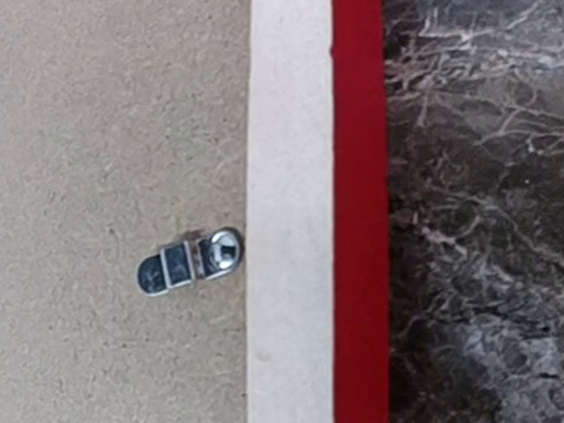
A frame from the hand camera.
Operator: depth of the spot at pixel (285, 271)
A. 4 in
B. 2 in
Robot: A
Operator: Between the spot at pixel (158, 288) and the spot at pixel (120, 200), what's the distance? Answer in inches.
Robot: 1 in
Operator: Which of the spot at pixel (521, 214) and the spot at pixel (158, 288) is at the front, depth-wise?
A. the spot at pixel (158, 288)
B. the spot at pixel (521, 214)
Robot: B
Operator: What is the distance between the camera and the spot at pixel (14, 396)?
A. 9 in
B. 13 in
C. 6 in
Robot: C
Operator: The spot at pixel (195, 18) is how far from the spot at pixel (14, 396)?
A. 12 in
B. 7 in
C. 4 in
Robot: C
